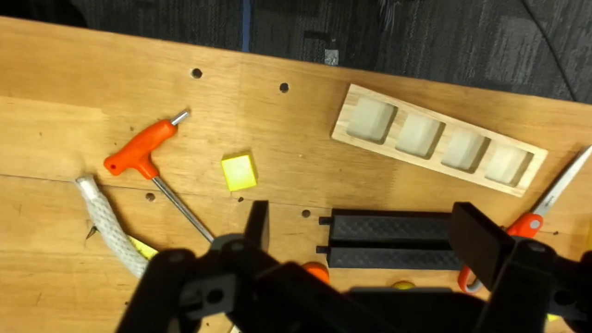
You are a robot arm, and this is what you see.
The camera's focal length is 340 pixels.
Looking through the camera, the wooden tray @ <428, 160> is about 13 inches away.
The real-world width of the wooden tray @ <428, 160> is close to 2 inches.
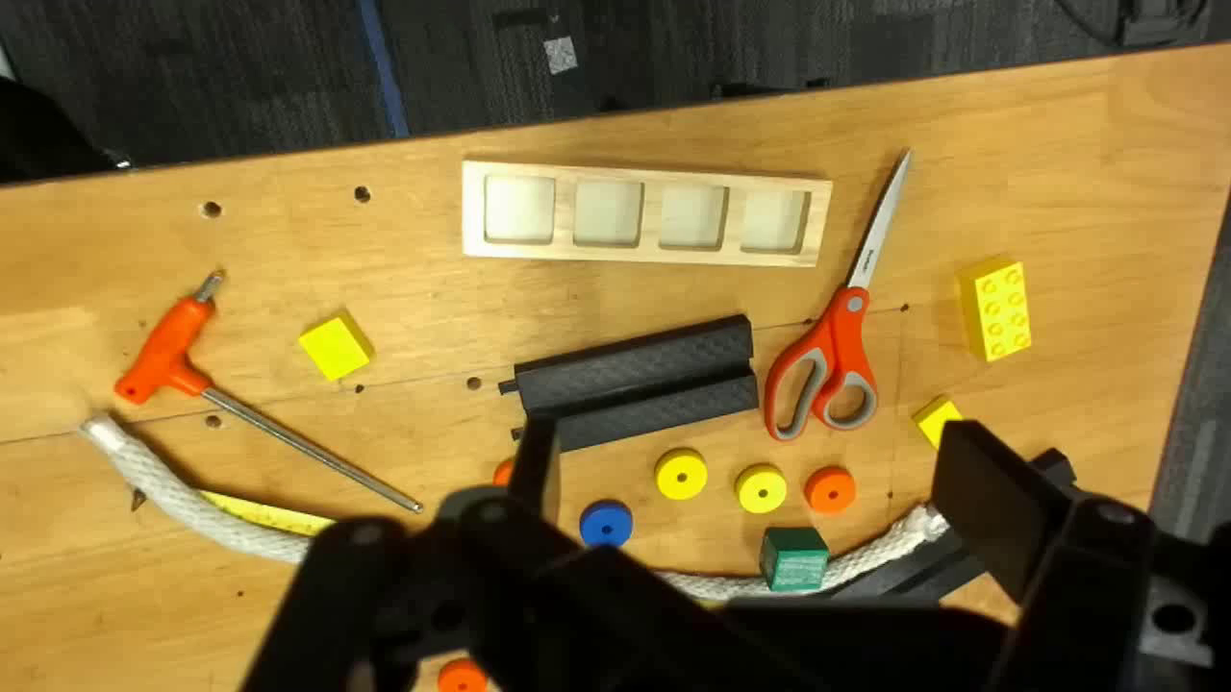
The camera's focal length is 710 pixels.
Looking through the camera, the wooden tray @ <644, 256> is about 16 inches away.
